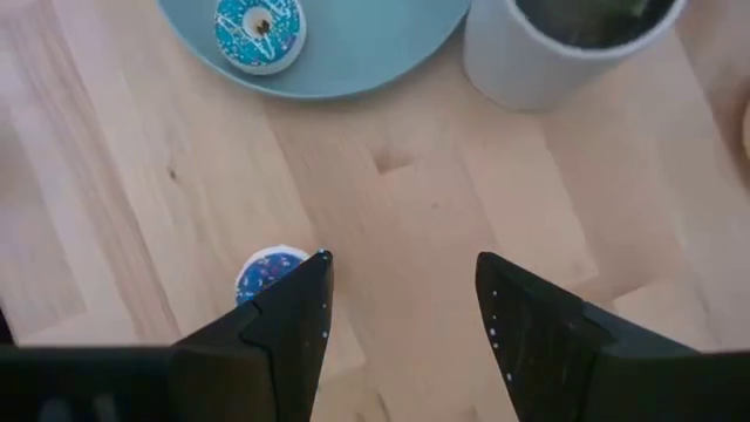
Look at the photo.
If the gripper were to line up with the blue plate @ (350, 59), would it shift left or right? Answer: Easy: left.
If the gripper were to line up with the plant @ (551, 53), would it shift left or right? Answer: Easy: right.
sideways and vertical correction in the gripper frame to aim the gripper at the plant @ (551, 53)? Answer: You'd move 6 cm right and 6 cm up.
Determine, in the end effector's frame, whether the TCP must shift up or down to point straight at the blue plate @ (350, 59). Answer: You'd move up.
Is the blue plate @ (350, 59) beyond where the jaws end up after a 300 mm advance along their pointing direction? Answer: nope
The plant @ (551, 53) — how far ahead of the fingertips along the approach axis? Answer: 6 cm forward.
